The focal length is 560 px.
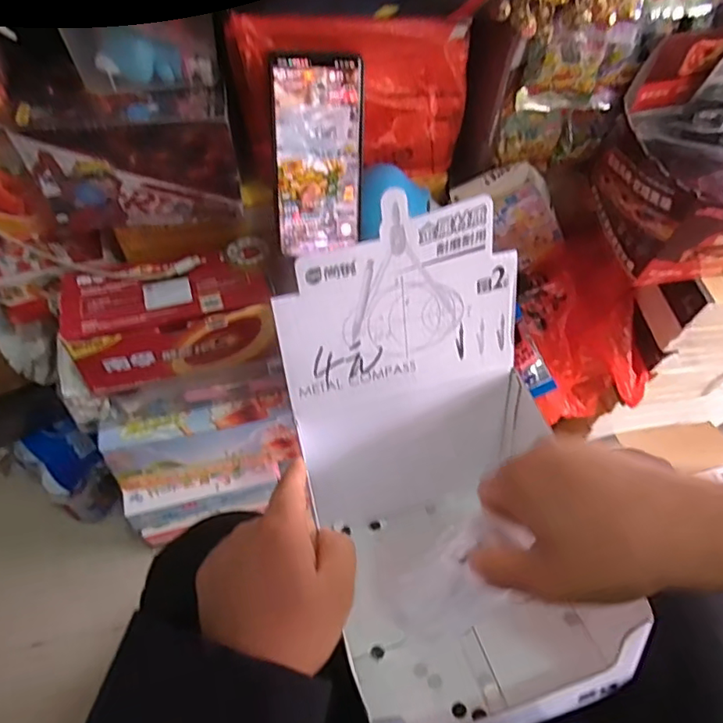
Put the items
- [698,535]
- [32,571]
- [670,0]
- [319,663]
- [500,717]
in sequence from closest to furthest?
[698,535], [319,663], [500,717], [670,0], [32,571]

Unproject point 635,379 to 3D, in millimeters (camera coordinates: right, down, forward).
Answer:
(297, 20, 609)

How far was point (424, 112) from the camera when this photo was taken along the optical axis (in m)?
0.494

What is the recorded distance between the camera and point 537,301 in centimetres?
63.1

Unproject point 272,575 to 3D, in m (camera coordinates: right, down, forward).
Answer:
(-0.046, 0.110, 0.290)

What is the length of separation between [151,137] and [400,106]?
21.0 cm

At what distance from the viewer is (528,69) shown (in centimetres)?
47.6

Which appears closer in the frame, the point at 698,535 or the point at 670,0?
the point at 698,535

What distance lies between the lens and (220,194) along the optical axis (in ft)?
1.637

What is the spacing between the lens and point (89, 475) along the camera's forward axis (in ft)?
2.411

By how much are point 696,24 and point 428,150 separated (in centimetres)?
23.8

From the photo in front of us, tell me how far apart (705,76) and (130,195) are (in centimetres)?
50.4

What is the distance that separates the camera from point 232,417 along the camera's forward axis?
2.031ft

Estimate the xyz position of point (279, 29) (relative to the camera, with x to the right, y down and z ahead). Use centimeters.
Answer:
(-6.2, -24.9, 42.1)

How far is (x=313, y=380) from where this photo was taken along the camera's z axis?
38.5 centimetres

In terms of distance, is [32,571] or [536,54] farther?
[32,571]

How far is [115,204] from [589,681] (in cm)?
51.2

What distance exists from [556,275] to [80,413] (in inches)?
20.99

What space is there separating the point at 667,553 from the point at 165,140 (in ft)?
1.445

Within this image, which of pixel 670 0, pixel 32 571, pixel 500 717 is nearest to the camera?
pixel 500 717

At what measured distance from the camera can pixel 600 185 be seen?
0.538m

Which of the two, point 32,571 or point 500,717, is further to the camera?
point 32,571

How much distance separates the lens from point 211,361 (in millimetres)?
569
